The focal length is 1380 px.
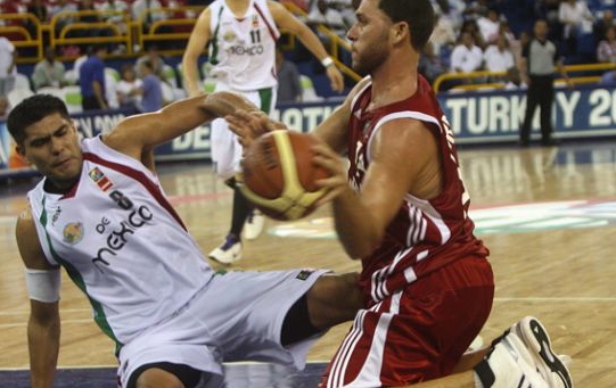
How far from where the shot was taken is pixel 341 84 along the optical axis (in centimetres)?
1078

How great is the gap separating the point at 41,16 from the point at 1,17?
49.0 inches

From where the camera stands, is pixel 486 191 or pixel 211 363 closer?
pixel 211 363

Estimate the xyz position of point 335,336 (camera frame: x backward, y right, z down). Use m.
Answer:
(-7.71, 0.15, 0.79)

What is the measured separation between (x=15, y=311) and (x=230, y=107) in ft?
13.4

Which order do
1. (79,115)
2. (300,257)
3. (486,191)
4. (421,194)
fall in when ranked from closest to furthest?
(421,194), (300,257), (486,191), (79,115)

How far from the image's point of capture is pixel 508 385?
5153 millimetres

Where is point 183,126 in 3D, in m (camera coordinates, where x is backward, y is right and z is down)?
(-5.86, -0.52, -0.28)

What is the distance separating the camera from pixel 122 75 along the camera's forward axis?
73.9 ft

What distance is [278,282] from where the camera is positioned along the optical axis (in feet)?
19.1

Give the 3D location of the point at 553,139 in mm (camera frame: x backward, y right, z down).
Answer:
(-22351, 3958, -879)

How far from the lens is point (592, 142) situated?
2233cm

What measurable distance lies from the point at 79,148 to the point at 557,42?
20672mm

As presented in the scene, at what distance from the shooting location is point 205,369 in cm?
548

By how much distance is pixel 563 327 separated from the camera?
7450 mm

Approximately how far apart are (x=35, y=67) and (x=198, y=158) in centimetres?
298

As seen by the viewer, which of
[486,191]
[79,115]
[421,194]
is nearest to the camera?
[421,194]

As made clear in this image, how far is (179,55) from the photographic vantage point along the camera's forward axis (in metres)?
24.3

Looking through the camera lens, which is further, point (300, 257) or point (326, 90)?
point (326, 90)

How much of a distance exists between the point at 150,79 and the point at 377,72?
1646 centimetres

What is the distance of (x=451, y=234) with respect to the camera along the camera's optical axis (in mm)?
5349

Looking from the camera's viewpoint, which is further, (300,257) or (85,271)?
(300,257)

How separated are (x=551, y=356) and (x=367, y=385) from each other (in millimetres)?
765
